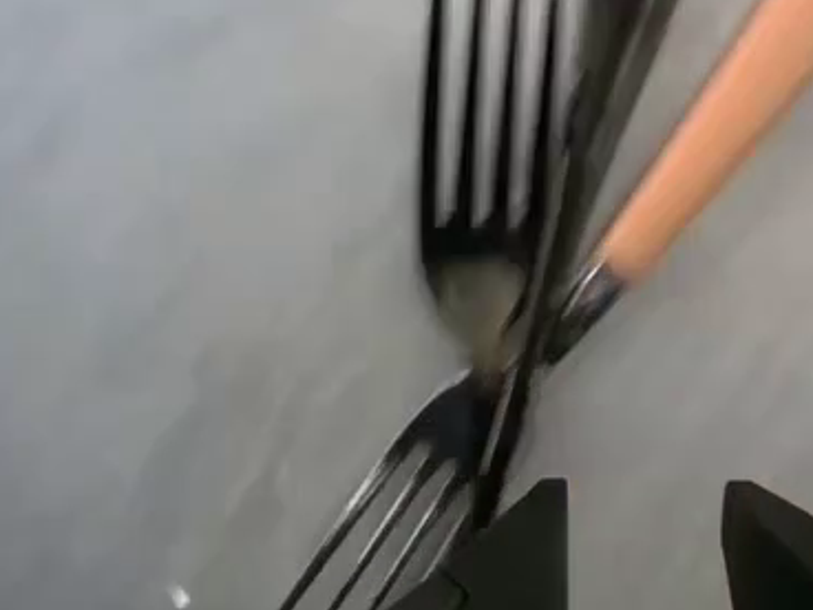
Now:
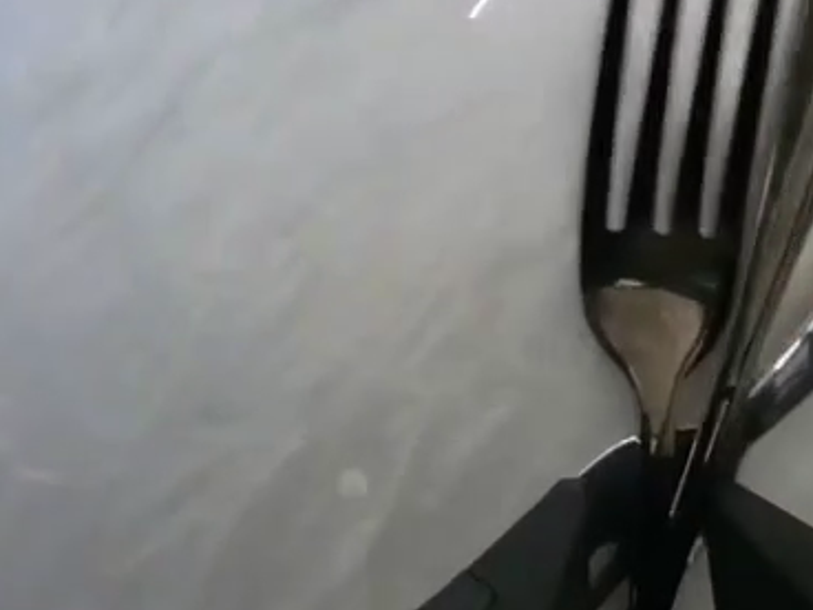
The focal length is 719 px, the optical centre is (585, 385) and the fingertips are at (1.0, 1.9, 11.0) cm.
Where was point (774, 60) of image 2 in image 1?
[560, 60]
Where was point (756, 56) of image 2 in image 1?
[548, 58]
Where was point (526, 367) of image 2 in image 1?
[375, 328]
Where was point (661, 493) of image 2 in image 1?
[487, 419]
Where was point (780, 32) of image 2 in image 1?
[564, 33]
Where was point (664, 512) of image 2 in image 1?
[485, 433]
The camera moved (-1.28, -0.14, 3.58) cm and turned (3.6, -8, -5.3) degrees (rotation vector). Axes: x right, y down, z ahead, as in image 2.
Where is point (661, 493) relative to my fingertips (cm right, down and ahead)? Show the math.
Same point in image 1: (487, 419)
Lens distortion: small
Corrected for the turn = (487, 419) rotated by (-3.6, 8, 5.3) degrees = (583, 459)
Shift in x = 583 - 661 = -78 px
Pixels from centre = 583 - 585 = -2 px
Depth = (focal length * move right - pixels from centre * move ahead) / shift = (719 * (-1.28) - (-2) * 3.58) / (-78) = (-920.32 - (-7.16)) / (-78) = -913.16 / (-78) = 11.7 cm
Right of the camera = (x - centre x) * depth / focal length = (661 - 585) * 11.7 / 719 = 1.2 cm
Down from the camera = (y - centre y) * depth / focal length = (493 - 385) * 11.7 / 719 = 1.8 cm
Offset = (right, down, depth) - fingertips = (1.2, 1.8, 11.7) - (1.0, 1.9, 11.0) = (0.2, -0.1, 0.7) cm
Between the fingers? maybe
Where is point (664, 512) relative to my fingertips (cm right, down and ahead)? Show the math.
Same point in image 1: (485, 433)
Lens distortion: small
Corrected for the turn = (485, 433) rotated by (-3.6, 8, 5.3) degrees = (580, 473)
Shift in x = 580 - 664 = -84 px
Pixels from centre = 580 - 585 = -5 px
Depth = (focal length * move right - pixels from centre * move ahead) / shift = (719 * (-1.28) - (-5) * 3.58) / (-84) = (-920.32 - (-17.9)) / (-84) = -902.42 / (-84) = 10.7 cm
Right of the camera = (x - centre x) * depth / focal length = (664 - 585) * 10.7 / 719 = 1.2 cm
Down from the camera = (y - centre y) * depth / focal length = (512 - 385) * 10.7 / 719 = 1.9 cm
Offset = (right, down, depth) - fingertips = (1.2, 1.9, 10.7) - (1.0, 1.9, 11.0) = (0.2, 0.0, -0.3) cm
Between the fingers? yes
